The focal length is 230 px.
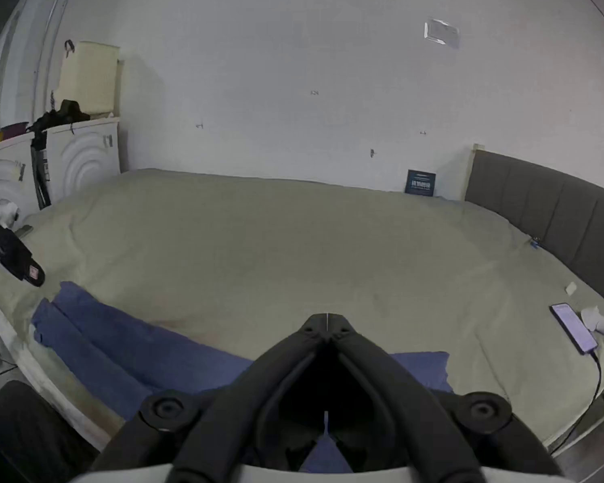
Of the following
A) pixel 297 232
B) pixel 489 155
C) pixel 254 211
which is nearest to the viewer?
pixel 297 232

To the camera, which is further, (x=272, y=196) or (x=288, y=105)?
(x=288, y=105)

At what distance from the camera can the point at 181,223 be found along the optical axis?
0.593 metres

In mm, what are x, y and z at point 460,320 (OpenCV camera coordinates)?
(276, 151, 330)

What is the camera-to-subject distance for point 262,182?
3.450ft

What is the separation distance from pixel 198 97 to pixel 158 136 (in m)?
0.370

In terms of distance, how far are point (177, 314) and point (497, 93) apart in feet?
5.721

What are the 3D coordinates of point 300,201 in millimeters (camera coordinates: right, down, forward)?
(-5, -150, 849)

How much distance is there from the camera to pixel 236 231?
584 mm

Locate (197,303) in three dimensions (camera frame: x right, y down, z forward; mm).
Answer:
(-174, 106, 354)

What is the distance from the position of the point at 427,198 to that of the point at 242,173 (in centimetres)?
101.4

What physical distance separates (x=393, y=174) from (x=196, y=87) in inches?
48.60

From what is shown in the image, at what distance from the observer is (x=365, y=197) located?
96.1 cm

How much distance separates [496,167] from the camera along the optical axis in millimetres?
771

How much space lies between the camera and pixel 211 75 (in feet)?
3.230

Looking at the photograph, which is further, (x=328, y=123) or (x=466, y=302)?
(x=328, y=123)

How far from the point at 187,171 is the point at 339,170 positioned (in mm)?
904

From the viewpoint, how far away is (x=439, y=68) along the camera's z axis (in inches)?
32.74

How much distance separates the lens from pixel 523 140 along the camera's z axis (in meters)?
0.909

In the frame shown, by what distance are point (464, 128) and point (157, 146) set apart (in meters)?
1.866

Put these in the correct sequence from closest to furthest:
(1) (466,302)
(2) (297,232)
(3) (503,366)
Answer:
(3) (503,366)
(1) (466,302)
(2) (297,232)

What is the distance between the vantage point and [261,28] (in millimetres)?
842

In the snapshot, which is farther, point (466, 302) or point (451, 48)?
point (451, 48)
